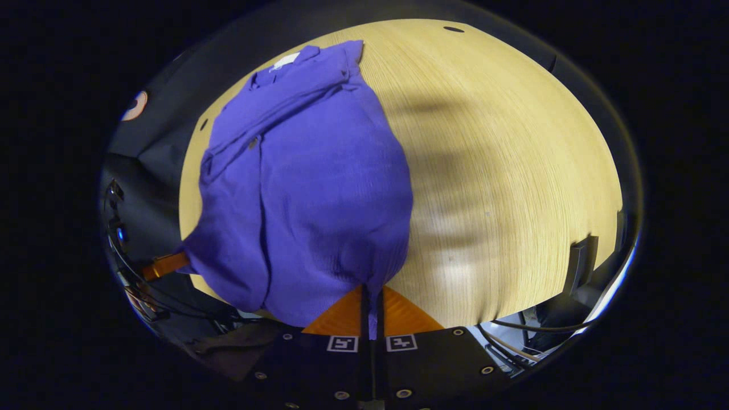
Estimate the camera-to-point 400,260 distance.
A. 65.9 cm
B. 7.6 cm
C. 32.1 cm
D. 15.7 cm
D
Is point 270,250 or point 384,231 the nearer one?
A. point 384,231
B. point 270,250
A
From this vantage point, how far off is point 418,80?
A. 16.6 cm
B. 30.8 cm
A
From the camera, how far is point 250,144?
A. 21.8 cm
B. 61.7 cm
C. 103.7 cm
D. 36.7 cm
A
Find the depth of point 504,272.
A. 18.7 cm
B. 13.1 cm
B
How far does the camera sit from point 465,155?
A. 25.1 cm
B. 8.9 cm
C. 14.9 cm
C
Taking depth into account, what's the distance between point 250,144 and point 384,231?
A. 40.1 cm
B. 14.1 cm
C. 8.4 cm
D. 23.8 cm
D
